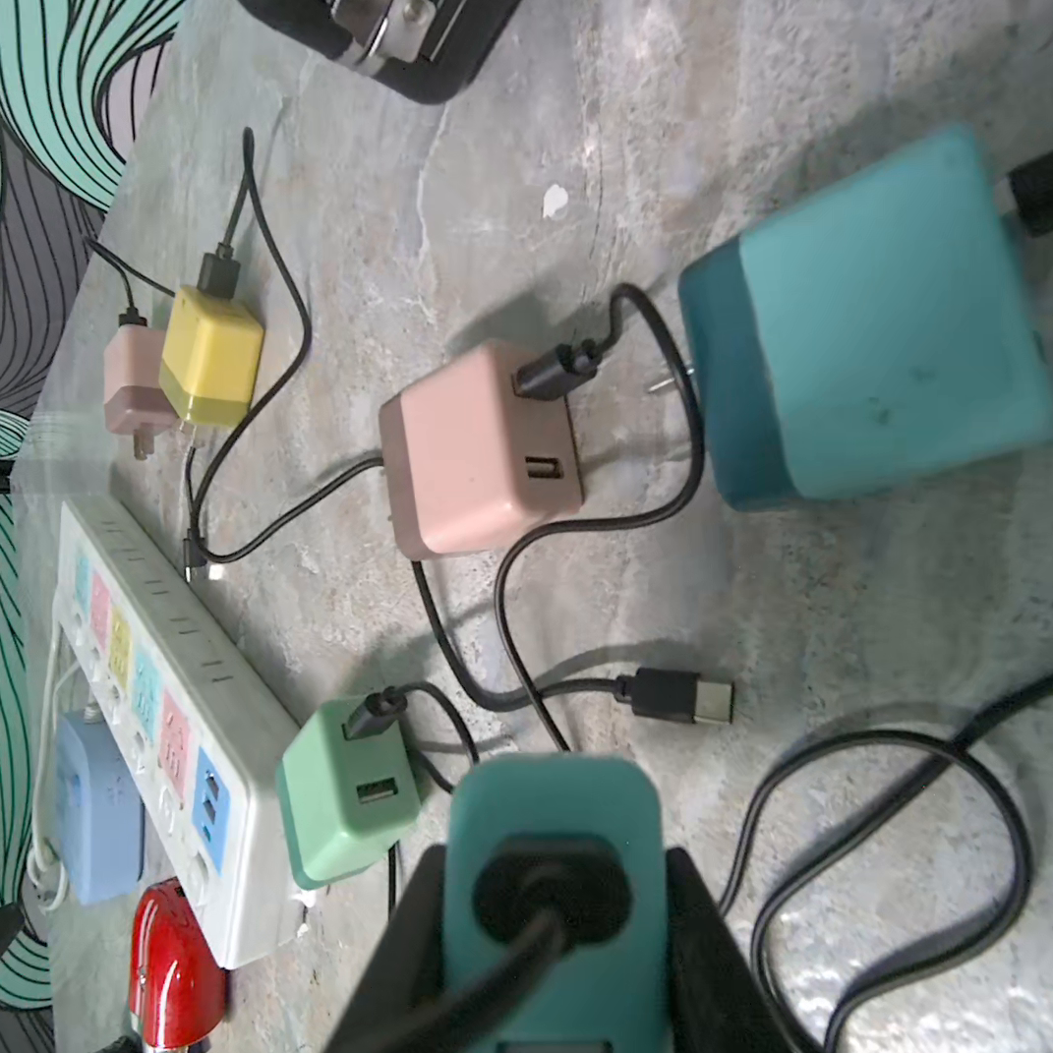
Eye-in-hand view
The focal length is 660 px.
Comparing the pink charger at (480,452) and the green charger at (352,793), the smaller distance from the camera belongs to the pink charger.
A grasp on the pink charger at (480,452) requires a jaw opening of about 5.0 cm.
